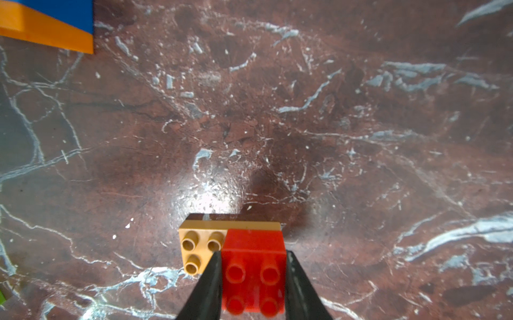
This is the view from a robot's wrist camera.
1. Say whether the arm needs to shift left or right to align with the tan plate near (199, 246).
Going by the photo, left.
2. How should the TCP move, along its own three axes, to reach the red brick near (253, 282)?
It's 0.0 cm right, 0.0 cm down and 1.1 cm back.
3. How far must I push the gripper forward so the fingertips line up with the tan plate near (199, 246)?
Around 1.5 cm to go.
